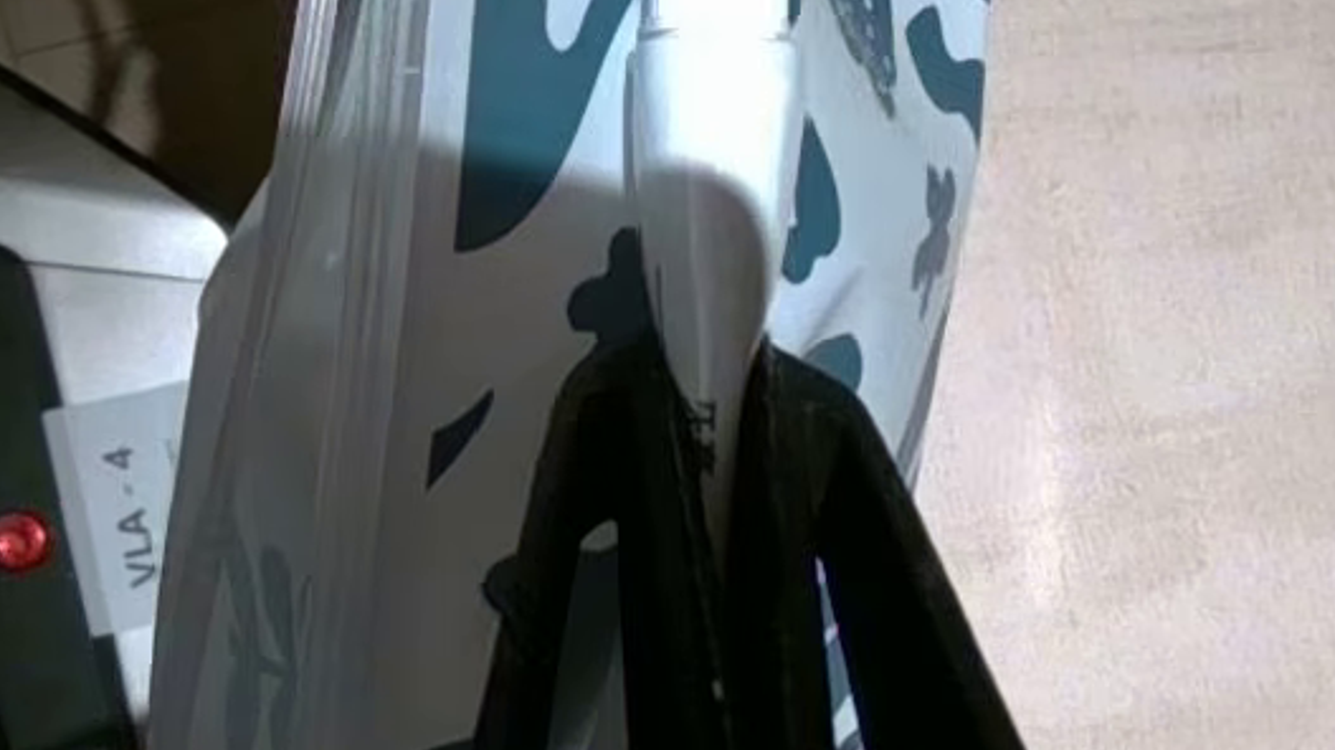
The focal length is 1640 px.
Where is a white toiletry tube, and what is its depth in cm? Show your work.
Pixel: (708, 89)
Opposite edges: (626, 168), (796, 168)
Apparent span = 796 - 626 = 170 px
Real span ≈ 1.1 cm
Depth = focal length · real span / apparent span = 1640 · 1.1 / 170 = 10.6 cm
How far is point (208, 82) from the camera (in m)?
0.984
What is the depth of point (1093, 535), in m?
0.237
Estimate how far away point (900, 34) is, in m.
0.152
